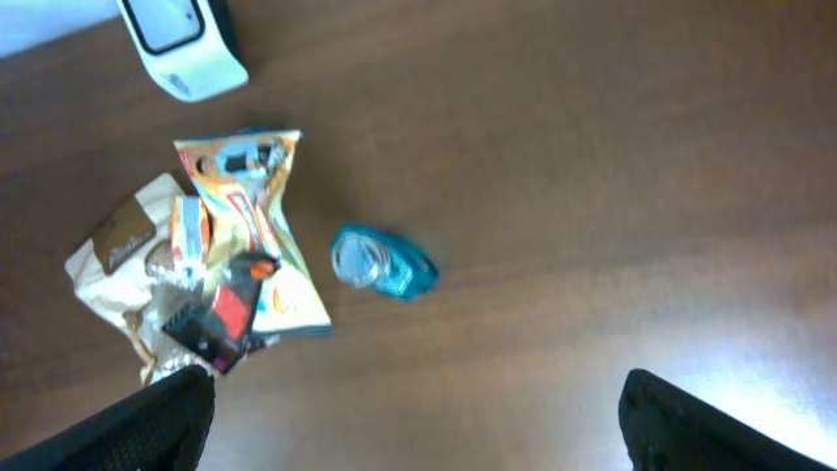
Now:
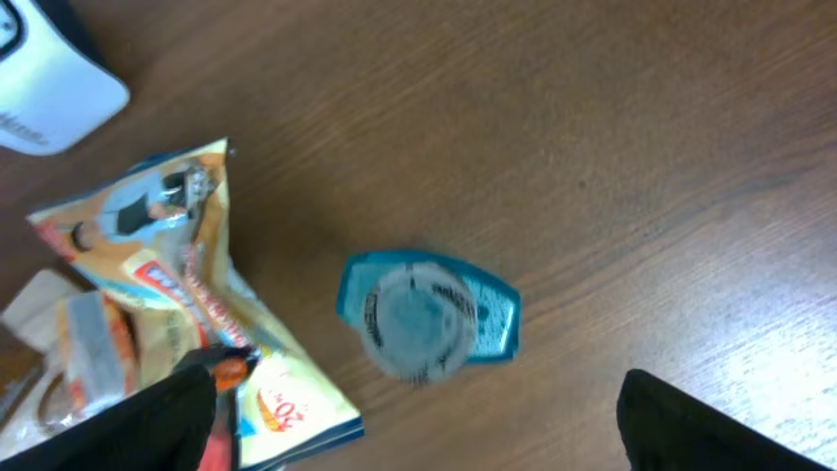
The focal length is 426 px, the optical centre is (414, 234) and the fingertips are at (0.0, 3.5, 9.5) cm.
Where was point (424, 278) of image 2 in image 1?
[364, 244]
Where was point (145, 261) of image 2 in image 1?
[235, 189]
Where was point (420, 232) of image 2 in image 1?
[402, 223]
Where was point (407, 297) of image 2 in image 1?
[356, 251]
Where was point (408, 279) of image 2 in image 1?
[357, 242]
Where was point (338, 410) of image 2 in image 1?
[319, 315]
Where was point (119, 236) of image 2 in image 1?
[225, 171]
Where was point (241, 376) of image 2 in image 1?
[269, 273]
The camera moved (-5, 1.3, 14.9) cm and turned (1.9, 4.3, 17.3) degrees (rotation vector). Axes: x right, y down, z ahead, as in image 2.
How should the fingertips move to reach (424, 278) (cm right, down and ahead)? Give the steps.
Same point in image 1: (364, 244)
Lens distortion: small
Corrected for the turn = (364, 244) rotated by (-1.9, -4.3, -17.3) degrees = (339, 278)
Disparity in x = 339 - 424 = -85 px
Pixels from centre = 339 - 414 = -75 px
Depth = (focal length * move right - pixels from centre * move ahead) / disparity = (426 * (-5) - (-75) * 14.9) / (-85) = (-2130 - (-1117.5)) / (-85) = -1012.5 / (-85) = 11.9 cm
Right of the camera = (x - centre x) * depth / focal length = (424 - 414) * 11.9 / 426 = 0.3 cm
Down from the camera = (y - centre y) * depth / focal length = (278 - 234) * 11.9 / 426 = 1.2 cm
Offset = (right, down, depth) - fingertips = (0.3, 1.2, 11.9) - (0.0, 3.5, 9.5) = (0.3, -2.3, 2.4) cm
Between the fingers? no
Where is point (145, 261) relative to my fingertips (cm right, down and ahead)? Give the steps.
Same point in image 1: (235, 189)
Lens distortion: small
Corrected for the turn = (235, 189) rotated by (-1.9, -4.3, -17.3) degrees = (193, 264)
Disparity in x = 193 - 145 = 48 px
Pixels from centre = 193 - 414 = -221 px
Depth = (focal length * move right - pixels from centre * move ahead) / disparity = (426 * (-5) - (-221) * 14.9) / 48 = (-2130 - (-3292.9)) / 48 = 1162.9 / 48 = 24.2 cm
Right of the camera = (x - centre x) * depth / focal length = (145 - 414) * 24.2 / 426 = -15.3 cm
Down from the camera = (y - centre y) * depth / focal length = (261 - 234) * 24.2 / 426 = 1.5 cm
Offset = (right, down, depth) - fingertips = (-15.3, 1.5, 24.2) - (0.0, 3.5, 9.5) = (-15.3, -2.0, 14.7) cm
Between the fingers? no
